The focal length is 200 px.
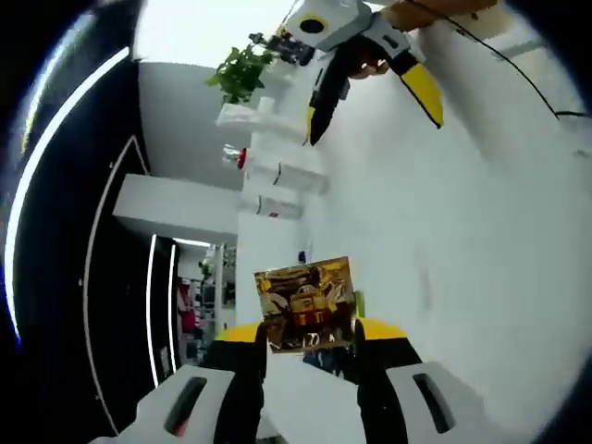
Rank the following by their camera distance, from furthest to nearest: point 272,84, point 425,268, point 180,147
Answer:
point 180,147 → point 272,84 → point 425,268

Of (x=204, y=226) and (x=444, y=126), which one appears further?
(x=204, y=226)

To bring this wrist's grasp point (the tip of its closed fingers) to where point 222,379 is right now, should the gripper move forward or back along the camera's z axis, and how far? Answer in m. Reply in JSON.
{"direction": "back", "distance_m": 0.073}

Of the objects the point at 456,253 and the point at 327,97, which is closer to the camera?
the point at 456,253

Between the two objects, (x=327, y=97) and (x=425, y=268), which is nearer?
(x=425, y=268)

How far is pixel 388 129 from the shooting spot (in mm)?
197

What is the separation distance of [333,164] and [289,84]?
2.027ft

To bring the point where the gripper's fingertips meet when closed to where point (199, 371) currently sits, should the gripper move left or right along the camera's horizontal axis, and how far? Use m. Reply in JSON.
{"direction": "left", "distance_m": 0.038}

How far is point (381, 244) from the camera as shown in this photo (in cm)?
19.5

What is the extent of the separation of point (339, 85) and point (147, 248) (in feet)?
16.275

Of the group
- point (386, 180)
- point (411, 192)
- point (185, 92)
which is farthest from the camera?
point (185, 92)

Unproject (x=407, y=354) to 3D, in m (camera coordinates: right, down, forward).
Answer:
(0.043, 0.052, 0.063)

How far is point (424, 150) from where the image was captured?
0.154 meters

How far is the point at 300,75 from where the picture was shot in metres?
0.546

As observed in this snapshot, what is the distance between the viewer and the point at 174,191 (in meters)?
2.293

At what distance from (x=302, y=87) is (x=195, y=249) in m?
4.864

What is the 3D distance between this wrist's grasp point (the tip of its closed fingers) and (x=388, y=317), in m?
0.102

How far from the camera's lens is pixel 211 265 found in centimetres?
426.3

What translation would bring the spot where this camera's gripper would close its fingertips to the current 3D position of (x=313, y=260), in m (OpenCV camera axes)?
(0.014, -0.007, 0.190)

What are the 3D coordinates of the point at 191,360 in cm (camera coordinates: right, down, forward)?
(-296.5, 327.5, 361.0)

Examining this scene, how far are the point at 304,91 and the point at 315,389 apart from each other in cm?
71.3

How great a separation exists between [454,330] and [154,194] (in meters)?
3.093

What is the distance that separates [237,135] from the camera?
2.480 meters

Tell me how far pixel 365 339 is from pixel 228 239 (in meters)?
2.912

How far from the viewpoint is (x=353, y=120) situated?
10.16 inches

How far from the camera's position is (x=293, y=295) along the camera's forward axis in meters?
0.122

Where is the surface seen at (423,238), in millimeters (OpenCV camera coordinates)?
(104, 4, 151)
